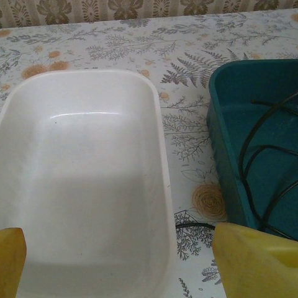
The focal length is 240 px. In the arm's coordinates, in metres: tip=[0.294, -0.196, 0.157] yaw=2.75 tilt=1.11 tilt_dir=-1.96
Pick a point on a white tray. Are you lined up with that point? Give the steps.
White tray: at (164, 162)
Spot straight below the gripper: (120, 290)
Offset right in the picture ≈ 0.039 m
Offset up in the picture ≈ 0.084 m
Picture right, in the arm's axes = (cos(yaw), sin(yaw)) = (cos(2.75), sin(2.75)) = (-0.924, 0.382)
Picture up, in the arm's axes = (-sin(yaw), cos(yaw)) = (-0.382, -0.924)
Move = offset right × picture right + offset up × picture up = 0.039 × (-0.924, 0.382) + 0.084 × (-0.382, -0.924) = (-0.068, -0.063) m
Target = tip + move = (0.294, -0.196) + (-0.068, -0.063) = (0.226, -0.259) m
Distance to move = √((-0.068)² + (-0.063)²) = 0.093 m
Lined up (within 0.02 m)? 0.093 ≥ 0.02, so no
